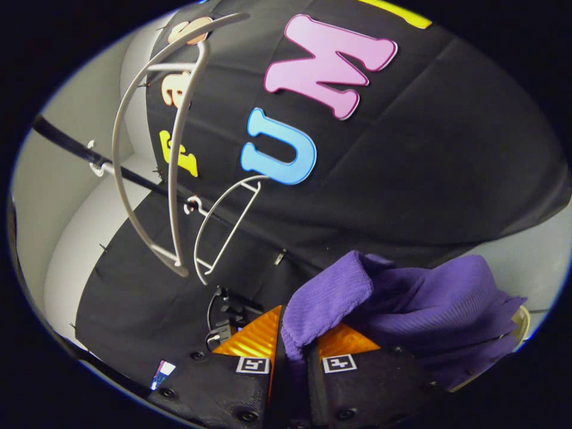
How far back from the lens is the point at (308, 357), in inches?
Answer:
Roughly 2.8 inches
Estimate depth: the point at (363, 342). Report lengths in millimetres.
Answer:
Roughly 72 millimetres
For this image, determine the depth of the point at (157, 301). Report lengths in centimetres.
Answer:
Roughly 87.2 centimetres
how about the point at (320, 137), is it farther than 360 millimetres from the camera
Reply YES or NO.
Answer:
YES
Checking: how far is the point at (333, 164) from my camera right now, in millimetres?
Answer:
Roughly 574 millimetres
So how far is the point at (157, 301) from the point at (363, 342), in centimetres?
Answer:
Roughly 128.0 centimetres
